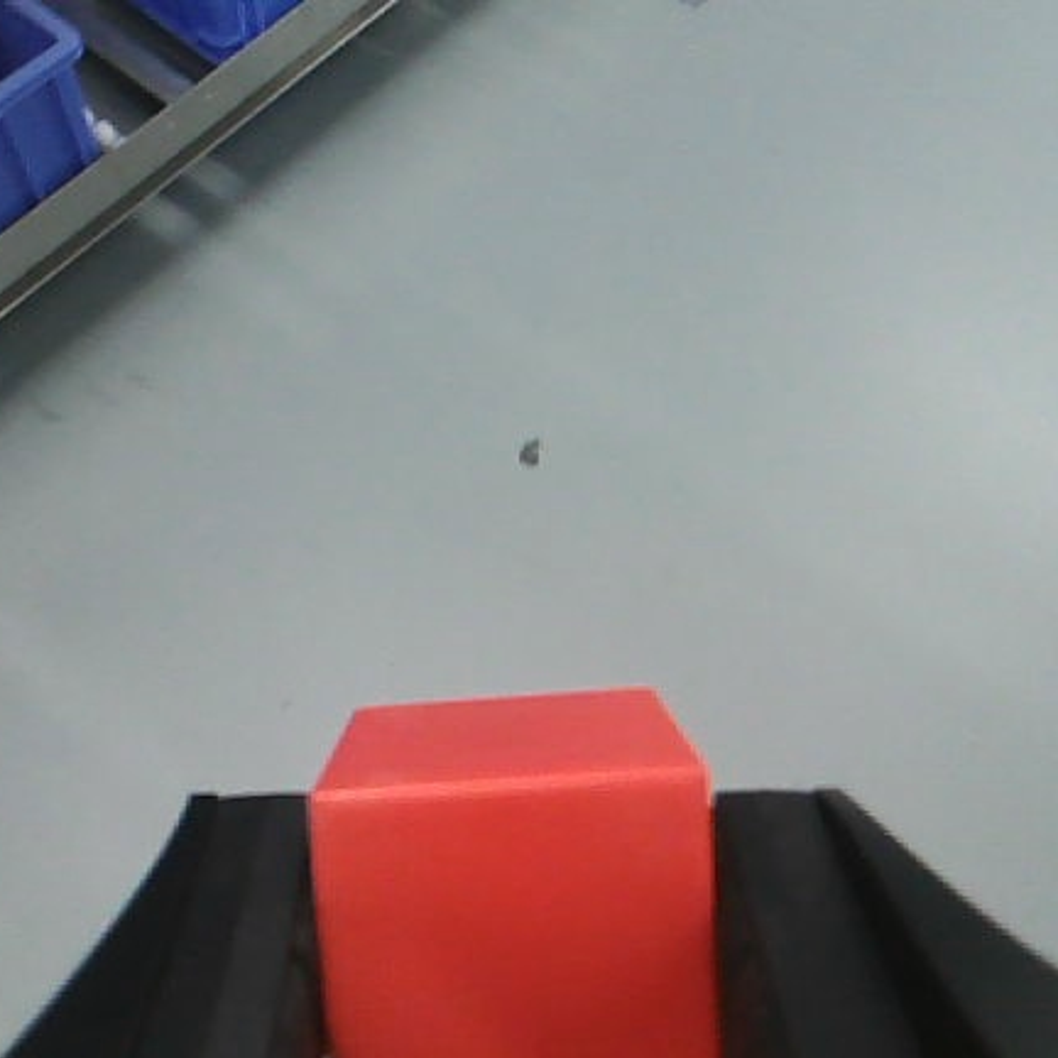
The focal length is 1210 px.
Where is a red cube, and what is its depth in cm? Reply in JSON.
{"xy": [515, 846], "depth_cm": 10.3}
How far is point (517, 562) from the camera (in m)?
1.286
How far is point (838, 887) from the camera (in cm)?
9.9
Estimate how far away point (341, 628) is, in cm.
126.4
